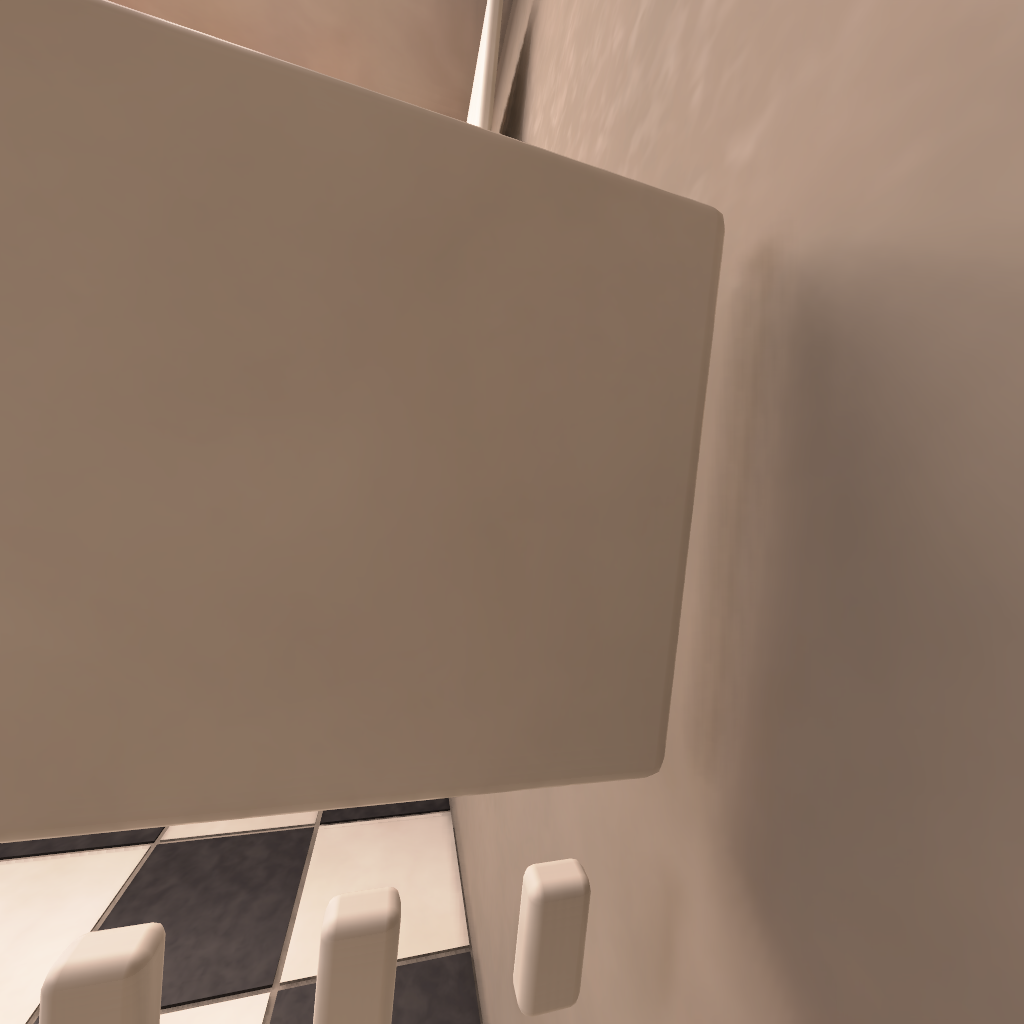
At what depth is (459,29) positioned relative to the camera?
5.525 ft

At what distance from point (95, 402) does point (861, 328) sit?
409 mm

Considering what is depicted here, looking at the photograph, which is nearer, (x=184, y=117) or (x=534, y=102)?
(x=184, y=117)

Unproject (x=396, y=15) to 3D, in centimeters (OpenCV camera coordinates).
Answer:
(-47.5, -204.1, 165.6)

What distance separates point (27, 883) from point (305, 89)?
5.802 feet

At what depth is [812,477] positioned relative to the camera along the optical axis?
0.834 ft

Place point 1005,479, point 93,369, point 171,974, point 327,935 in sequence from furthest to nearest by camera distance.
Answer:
point 171,974 → point 327,935 → point 93,369 → point 1005,479

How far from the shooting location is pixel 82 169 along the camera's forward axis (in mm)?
188

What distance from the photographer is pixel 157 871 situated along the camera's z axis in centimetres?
106.0

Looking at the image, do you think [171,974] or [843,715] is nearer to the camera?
[843,715]

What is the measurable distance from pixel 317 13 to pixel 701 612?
271.8 centimetres

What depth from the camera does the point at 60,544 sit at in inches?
7.64

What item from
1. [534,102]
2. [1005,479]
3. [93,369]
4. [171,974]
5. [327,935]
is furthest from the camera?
[534,102]

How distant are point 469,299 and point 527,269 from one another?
0.137 ft

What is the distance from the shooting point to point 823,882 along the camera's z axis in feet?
0.75

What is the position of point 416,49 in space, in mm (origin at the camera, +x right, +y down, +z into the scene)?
(-421, -2040, 1777)

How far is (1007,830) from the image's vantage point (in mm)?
164

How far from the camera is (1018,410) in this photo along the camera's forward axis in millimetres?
170

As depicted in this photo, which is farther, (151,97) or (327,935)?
(327,935)

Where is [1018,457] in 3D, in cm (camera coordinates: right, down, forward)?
(21.3, -2.3, 16.9)

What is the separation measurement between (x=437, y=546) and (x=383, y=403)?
0.287 feet

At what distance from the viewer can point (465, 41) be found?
67.98 inches

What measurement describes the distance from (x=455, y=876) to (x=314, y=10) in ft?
10.53
